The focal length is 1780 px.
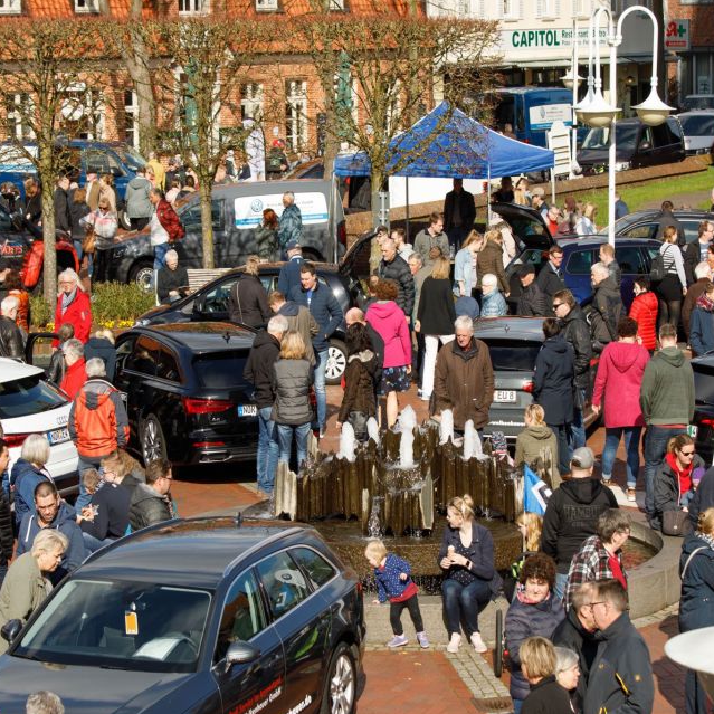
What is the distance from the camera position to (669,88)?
69602 mm

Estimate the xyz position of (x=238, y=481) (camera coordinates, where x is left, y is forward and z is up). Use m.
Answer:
(1.26, 18.96, -1.32)

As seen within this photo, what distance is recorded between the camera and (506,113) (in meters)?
51.3

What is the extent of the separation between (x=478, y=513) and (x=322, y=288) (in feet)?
21.9

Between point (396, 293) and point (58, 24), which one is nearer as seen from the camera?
point (396, 293)

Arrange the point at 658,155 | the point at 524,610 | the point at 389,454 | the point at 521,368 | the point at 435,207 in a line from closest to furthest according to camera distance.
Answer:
the point at 524,610 → the point at 389,454 → the point at 521,368 → the point at 435,207 → the point at 658,155

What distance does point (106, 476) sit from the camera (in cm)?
1376

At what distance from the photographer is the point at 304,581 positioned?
11.6 m

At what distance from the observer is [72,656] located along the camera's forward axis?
34.5 ft

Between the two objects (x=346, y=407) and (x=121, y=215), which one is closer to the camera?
(x=346, y=407)

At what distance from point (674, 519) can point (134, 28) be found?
19405 mm

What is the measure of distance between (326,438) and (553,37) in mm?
44047

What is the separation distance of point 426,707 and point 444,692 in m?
0.33

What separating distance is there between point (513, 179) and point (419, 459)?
2433 centimetres

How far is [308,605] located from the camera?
11.5 meters

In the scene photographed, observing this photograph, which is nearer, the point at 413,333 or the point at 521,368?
the point at 521,368

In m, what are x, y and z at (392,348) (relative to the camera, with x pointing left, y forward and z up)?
(-0.40, 19.76, 0.10)

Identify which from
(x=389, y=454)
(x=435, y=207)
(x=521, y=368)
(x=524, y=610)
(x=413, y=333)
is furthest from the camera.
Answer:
(x=435, y=207)

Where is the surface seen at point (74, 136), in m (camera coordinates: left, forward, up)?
(4.87, 30.63, 3.79)

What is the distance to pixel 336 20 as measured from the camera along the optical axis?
30622 mm

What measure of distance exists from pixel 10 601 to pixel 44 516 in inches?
52.6

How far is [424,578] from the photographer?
14.4m

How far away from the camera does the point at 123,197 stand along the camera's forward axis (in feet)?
115
